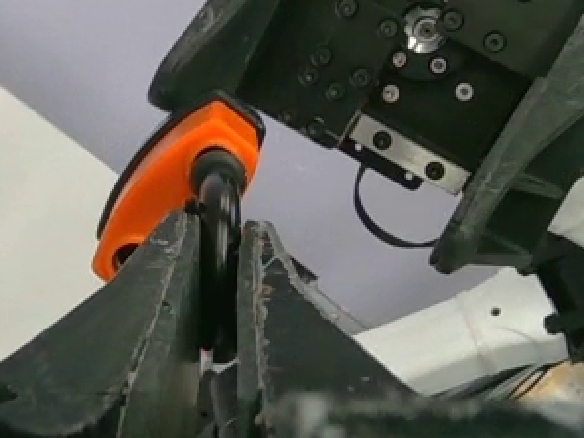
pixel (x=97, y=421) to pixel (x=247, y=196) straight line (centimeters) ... 88.3
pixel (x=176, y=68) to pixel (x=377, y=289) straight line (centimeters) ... 77.7
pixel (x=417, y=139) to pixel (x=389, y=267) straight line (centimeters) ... 67.5
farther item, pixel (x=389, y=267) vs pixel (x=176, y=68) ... pixel (x=389, y=267)
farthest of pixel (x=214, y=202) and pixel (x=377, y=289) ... pixel (x=377, y=289)
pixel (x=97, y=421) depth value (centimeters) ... 6.2
